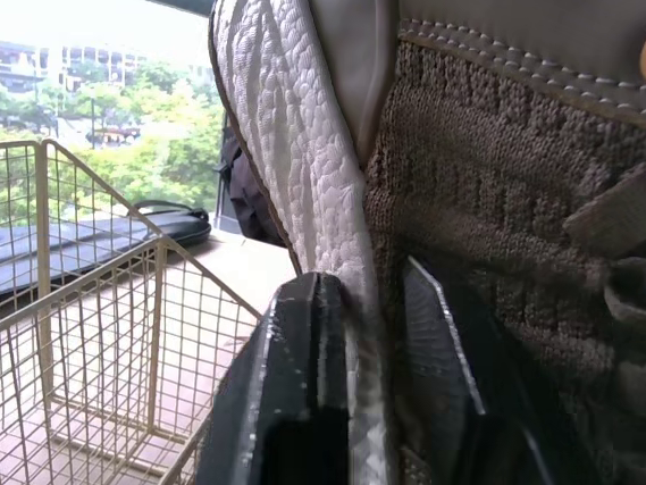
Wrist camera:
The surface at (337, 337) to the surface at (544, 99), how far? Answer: 5.8 cm
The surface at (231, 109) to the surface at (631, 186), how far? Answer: 11.3 cm
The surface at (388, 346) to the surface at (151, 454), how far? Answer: 29.5 cm
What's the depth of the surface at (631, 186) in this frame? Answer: 7.4 cm
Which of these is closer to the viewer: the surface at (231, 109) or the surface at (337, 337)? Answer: the surface at (337, 337)
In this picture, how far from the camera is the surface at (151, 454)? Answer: 31.6 cm
